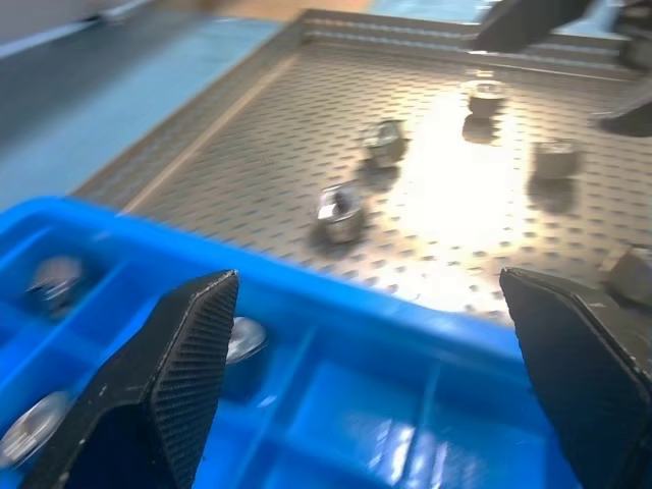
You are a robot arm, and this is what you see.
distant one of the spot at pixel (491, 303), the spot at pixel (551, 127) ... the spot at pixel (551, 127)
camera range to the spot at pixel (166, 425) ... 6.3 cm
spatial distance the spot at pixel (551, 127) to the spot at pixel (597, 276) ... 17.9 cm
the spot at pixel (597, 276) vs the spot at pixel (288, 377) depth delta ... 6.8 cm
